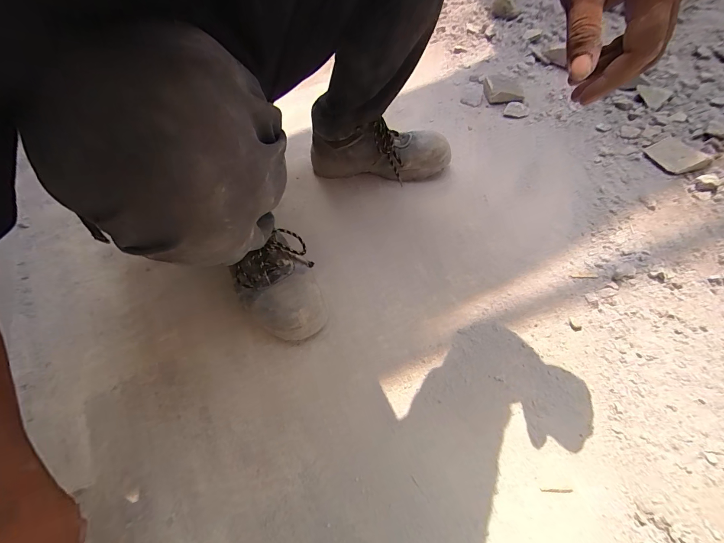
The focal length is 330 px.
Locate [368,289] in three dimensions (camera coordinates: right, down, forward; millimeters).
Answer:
(11, 28, 531)

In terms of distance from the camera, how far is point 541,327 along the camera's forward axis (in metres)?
0.47

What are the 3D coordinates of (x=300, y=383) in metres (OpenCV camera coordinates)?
(-0.083, 0.151, 0.450)

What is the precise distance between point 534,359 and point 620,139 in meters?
0.55

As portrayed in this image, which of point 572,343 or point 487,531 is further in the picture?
point 572,343

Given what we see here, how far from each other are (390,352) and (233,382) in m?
0.22

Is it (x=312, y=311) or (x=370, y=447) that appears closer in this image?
(x=370, y=447)

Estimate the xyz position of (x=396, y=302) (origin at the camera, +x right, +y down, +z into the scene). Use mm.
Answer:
(54, 47, 515)

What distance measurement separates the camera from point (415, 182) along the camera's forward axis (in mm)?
676

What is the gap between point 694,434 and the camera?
1.276 ft

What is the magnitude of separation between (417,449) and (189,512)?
272 millimetres

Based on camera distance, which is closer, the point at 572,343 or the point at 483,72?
the point at 572,343

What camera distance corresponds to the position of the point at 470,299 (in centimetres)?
50.6

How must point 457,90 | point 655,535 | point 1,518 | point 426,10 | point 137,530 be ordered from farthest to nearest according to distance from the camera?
point 457,90
point 426,10
point 137,530
point 655,535
point 1,518

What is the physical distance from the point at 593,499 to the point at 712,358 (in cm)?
25.6

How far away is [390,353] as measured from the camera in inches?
18.30

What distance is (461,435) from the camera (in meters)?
0.40

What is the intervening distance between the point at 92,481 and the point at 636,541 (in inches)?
24.37

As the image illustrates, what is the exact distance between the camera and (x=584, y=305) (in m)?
0.49

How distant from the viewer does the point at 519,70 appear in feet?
2.92

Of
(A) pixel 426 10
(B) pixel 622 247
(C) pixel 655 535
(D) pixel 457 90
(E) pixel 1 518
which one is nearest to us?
(E) pixel 1 518

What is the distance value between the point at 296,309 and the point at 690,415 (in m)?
0.50

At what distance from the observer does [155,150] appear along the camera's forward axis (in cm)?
15.3
